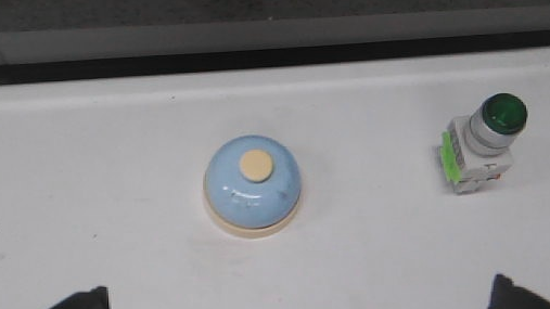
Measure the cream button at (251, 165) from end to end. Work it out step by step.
Actual size: about 1.9 cm
Edges: (240, 165), (272, 165)
Size in pixels = 272 - 240 = 32 px
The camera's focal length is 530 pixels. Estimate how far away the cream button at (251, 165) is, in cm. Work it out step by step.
Depth = focal length * actual size / size in pixels = 530 * 1.9 / 32 = 31.5 cm
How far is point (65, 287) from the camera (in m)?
0.310
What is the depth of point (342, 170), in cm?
36.2
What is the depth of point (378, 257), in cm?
34.0
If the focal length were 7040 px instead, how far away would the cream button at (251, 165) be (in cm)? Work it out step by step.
Depth = focal length * actual size / size in pixels = 7040 * 1.9 / 32 = 418.0 cm
